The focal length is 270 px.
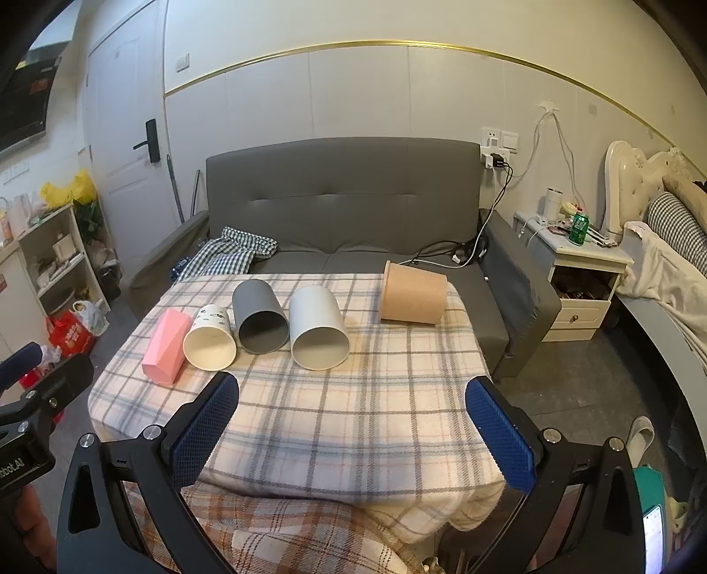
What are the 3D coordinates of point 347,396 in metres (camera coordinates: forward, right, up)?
(0.296, -0.006, -0.112)

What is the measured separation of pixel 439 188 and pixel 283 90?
760 mm

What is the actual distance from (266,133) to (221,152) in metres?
0.251

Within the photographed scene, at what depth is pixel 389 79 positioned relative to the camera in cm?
80.4

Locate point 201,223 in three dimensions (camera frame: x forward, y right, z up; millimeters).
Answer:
(1081, -698, 342)

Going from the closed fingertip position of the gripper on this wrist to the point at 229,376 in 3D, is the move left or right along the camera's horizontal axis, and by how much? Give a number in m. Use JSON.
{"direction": "left", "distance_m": 0.051}

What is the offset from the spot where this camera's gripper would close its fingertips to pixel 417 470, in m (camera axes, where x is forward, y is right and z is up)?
(0.086, 0.060, -0.127)

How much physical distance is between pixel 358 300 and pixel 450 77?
995 mm

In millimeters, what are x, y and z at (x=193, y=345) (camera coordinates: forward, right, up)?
(306, -208, -62)

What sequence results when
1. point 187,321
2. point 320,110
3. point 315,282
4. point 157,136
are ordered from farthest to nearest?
point 157,136
point 320,110
point 315,282
point 187,321

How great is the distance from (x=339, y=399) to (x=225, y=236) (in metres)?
1.007

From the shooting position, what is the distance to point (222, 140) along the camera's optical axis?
100.2 cm

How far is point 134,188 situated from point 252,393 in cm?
168.8

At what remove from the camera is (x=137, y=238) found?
4.483 feet

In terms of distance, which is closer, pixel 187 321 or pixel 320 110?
pixel 187 321

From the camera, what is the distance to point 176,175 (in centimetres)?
111.0

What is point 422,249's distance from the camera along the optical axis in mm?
1017

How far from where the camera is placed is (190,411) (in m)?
0.072

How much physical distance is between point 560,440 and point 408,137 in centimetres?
112.3

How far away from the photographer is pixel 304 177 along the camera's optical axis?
0.969m

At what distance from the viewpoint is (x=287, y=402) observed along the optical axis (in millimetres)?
289

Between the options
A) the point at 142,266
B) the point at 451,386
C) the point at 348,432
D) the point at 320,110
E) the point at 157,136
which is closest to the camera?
the point at 348,432

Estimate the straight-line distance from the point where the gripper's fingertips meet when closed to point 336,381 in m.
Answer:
0.198

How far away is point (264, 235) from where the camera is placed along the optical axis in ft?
3.557

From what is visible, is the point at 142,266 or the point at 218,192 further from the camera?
the point at 218,192

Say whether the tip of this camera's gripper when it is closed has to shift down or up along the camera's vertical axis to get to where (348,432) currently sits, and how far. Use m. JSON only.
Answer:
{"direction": "down", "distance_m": 0.103}

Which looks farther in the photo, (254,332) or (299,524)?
(254,332)
